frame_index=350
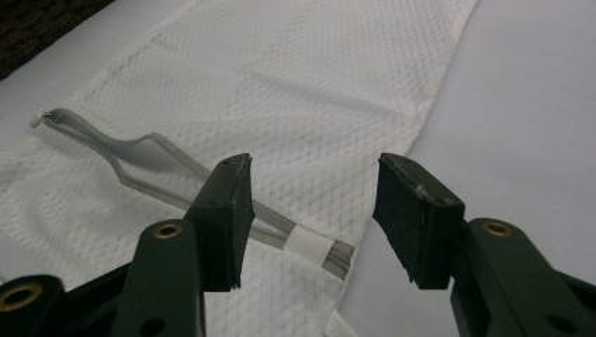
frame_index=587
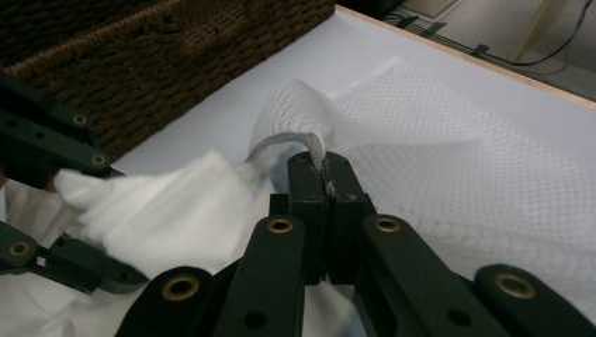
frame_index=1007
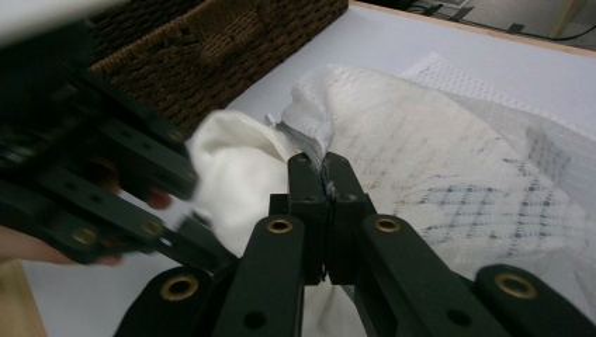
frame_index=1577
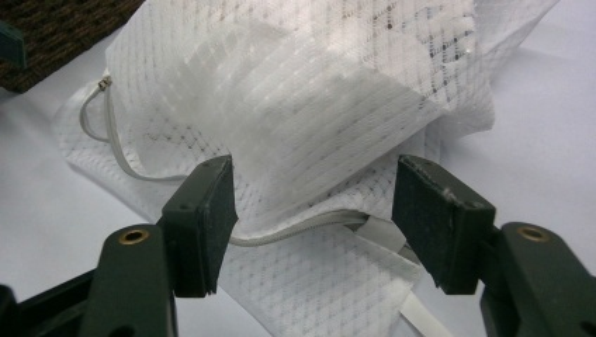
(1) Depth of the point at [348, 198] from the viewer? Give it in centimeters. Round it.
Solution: 17 cm
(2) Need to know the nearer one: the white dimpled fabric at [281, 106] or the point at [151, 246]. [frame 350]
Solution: The point at [151, 246]
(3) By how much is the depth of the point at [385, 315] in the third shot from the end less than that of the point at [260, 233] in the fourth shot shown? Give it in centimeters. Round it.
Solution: 11 cm
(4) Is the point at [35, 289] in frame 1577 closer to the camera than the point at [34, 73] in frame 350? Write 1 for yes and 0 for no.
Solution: 1
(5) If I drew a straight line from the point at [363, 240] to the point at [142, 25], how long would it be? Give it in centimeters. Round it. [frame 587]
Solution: 27 cm
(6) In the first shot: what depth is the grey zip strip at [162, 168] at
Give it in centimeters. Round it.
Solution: 21 cm
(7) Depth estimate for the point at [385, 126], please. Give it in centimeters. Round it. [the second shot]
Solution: 30 cm
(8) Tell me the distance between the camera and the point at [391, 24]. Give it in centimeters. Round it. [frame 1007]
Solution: 39 cm
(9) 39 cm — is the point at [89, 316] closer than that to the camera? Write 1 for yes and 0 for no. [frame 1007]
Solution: 1
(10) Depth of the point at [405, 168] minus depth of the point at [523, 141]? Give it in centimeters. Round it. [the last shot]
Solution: -10 cm
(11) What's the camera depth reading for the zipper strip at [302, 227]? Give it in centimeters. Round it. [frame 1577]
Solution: 17 cm
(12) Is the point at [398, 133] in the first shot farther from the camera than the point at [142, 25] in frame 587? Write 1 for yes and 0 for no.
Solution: 0
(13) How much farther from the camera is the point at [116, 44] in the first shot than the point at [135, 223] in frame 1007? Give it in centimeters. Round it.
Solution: 20 cm
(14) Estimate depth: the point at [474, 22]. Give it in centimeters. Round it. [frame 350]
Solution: 26 cm
